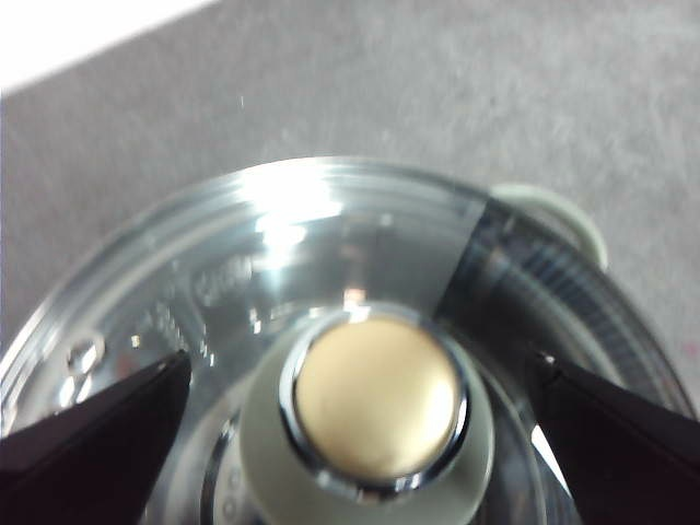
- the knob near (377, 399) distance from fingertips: 1.6cm
